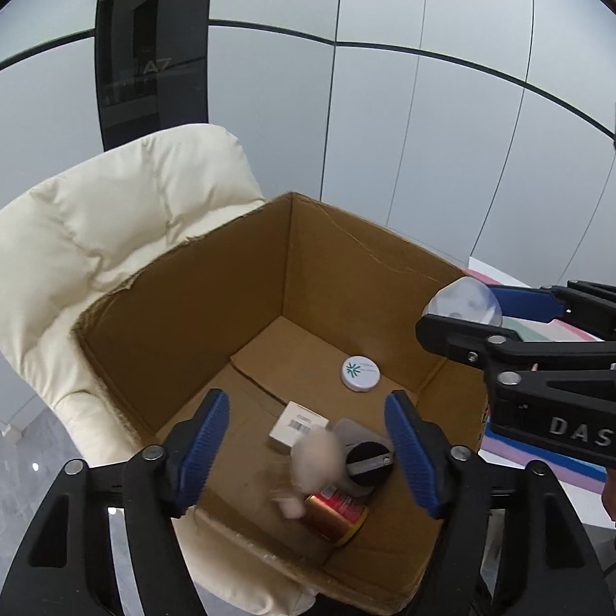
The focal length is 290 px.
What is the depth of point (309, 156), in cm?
130.8
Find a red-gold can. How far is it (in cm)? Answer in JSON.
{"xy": [339, 514], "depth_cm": 23.8}
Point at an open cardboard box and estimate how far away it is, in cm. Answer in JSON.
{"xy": [194, 303], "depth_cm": 28.6}
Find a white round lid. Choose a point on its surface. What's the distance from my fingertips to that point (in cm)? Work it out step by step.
Where the fingertips would meet: pixel (304, 396), depth ≈ 13.1 cm
White round lid: pixel (360, 373), depth ≈ 40.4 cm
Ahead = object depth - fingertip depth = 40.4 - 13.1 = 27.3 cm
Right of the fingertips ≈ 7.8 cm
Down from the fingertips ≈ 4.1 cm
Distance = √(ahead² + right² + down²) = √(27.3² + 7.8² + 4.1²) = 28.7 cm
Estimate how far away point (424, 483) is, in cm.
7.1
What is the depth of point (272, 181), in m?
1.21
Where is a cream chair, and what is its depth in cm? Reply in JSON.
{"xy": [94, 246], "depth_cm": 31.6}
